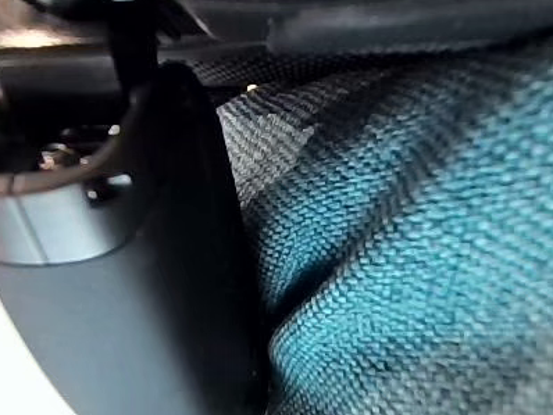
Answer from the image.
Tell me the distance from the viewpoint to the cloth seen at (487, 318).
(1) 1.3 cm
(2) 5.6 cm
(3) 3.5 cm
(4) 2.2 cm
2

Estimate depth: the spot at pixel (417, 178).
(1) 9.2 cm
(2) 6.3 cm
(3) 13.3 cm
(4) 19.4 cm
2

The spot at pixel (167, 253) — depth?
(1) 4.4 cm
(2) 6.2 cm
2

Tell me if the spot at pixel (136, 403) is nearer to the camera than 3.6 cm.
(1) Yes
(2) No
2

Determine the distance from the spot at pixel (392, 157) to the cloth seen at (487, 318). (Unit: cm)
2.7 cm.

How far away does the spot at pixel (438, 333) sit from the point where this was shot?
(1) 3.8 cm
(2) 9.8 cm
(3) 2.4 cm
(4) 6.1 cm
4

Tell me the distance from the viewpoint to the spot at pixel (407, 143).
(1) 12.6 cm
(2) 24.7 cm
(3) 3.3 cm
(4) 6.4 cm
4

Estimate how far from the lens the spot at pixel (392, 157) is.
(1) 3.5 cm
(2) 12.5 cm
(3) 6.6 cm
(4) 1.8 cm
3

